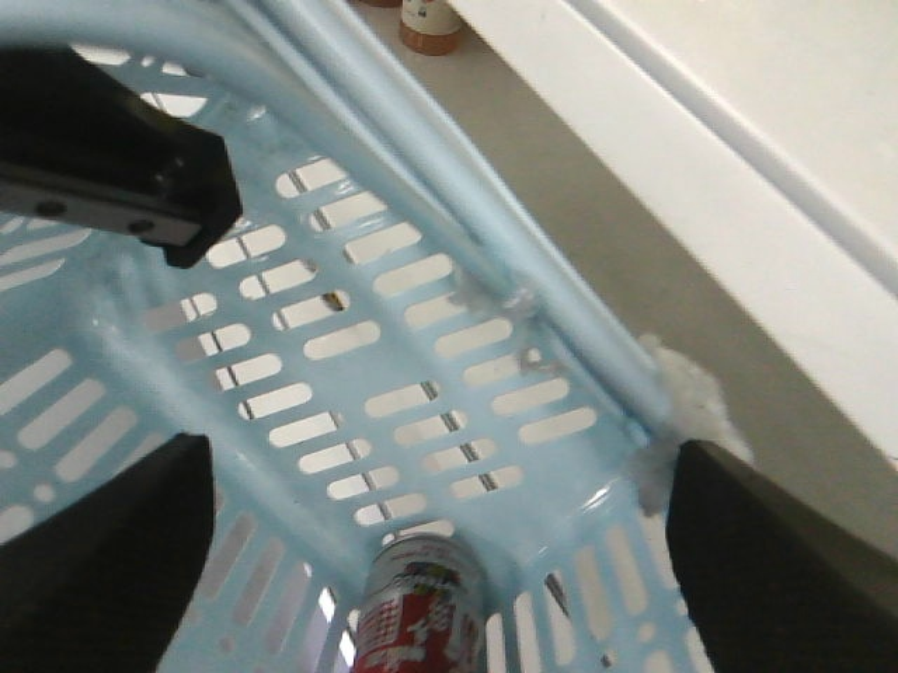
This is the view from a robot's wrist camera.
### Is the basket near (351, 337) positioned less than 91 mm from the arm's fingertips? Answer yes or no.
No.

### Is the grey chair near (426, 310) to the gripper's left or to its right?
I can't spot any grey chair.

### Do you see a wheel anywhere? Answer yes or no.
No.

